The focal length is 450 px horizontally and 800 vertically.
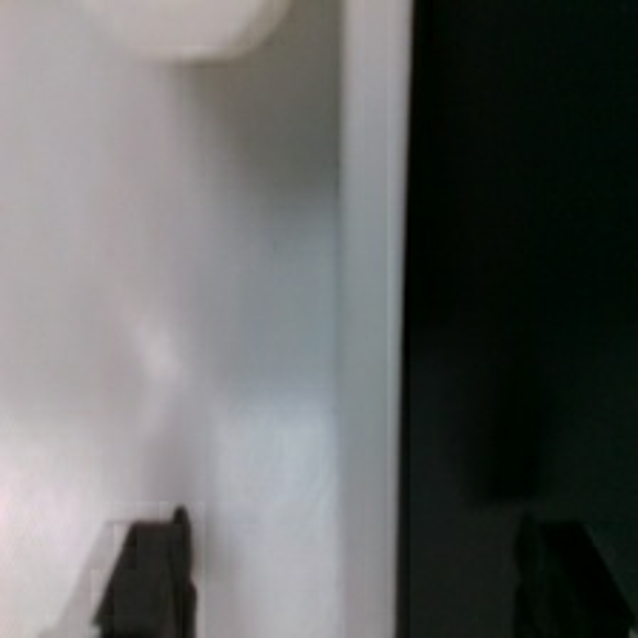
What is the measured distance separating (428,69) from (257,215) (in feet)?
0.11

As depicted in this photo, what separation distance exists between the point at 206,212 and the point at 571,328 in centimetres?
7.0

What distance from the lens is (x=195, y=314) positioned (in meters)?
0.09

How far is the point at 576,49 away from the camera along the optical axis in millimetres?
81

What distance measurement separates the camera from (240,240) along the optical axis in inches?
3.34

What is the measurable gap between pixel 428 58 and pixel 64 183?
0.214 ft

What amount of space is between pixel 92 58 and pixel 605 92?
0.300ft

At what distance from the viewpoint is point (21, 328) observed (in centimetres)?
8.7

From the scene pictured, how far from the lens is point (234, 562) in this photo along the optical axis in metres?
0.10

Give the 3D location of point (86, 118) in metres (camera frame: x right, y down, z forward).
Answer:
(-0.042, -0.020, 0.080)

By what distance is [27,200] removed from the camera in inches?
3.25

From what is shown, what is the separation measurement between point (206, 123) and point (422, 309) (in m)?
0.04

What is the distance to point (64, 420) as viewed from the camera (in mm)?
90

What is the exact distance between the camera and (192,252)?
0.279 ft

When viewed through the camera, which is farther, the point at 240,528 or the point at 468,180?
the point at 240,528

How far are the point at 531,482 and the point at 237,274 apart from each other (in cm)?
5.9

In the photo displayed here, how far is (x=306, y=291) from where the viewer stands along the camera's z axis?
8.6 centimetres

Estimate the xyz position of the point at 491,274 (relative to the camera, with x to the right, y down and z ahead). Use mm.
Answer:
(28, -4, 76)

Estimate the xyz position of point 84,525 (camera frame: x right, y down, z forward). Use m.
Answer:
(-0.050, 0.025, 0.095)
